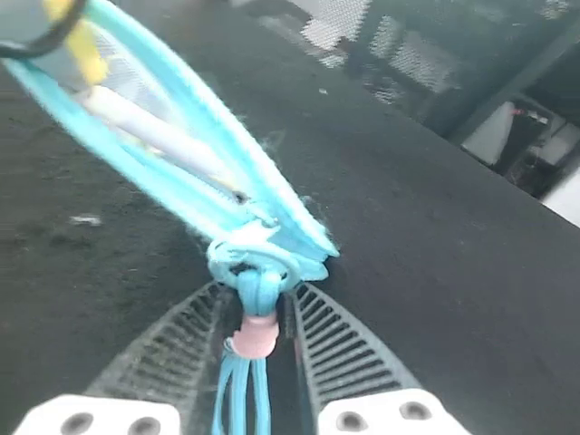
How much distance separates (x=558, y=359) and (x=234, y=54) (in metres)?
0.416

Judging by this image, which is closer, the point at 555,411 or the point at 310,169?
the point at 555,411

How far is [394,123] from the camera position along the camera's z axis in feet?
1.474

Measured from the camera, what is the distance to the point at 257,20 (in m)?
0.532

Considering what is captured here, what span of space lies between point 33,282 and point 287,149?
0.225 metres

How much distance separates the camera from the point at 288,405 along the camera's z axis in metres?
0.229

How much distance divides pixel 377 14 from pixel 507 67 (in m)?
0.157

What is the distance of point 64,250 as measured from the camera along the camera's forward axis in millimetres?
255

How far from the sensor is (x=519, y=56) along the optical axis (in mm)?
419

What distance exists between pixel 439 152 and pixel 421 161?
31 millimetres

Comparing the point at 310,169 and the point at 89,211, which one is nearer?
the point at 89,211

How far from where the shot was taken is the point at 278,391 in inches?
9.14

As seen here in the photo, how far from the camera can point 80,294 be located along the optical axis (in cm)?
24.0

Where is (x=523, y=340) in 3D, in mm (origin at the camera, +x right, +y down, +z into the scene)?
(173, 93, 299)

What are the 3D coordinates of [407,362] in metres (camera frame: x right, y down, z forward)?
(0.079, 0.097, 0.267)

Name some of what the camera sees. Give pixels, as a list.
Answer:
- pink bead (255,338)
- slider (256,263)

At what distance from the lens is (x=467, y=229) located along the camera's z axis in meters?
0.363
